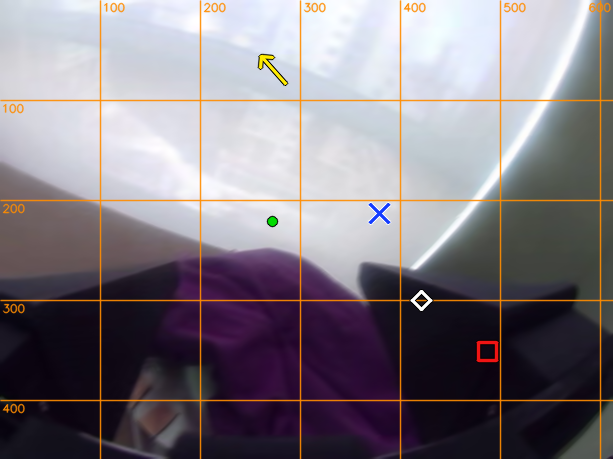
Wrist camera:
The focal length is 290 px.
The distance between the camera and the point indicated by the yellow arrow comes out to 38.5 cm.
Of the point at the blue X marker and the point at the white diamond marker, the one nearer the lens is the point at the white diamond marker.
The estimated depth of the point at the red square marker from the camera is 4.9 cm.
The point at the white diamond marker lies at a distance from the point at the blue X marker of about 54.1 cm.
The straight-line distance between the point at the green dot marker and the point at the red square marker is 57.6 cm.
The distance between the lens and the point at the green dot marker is 61.3 cm.
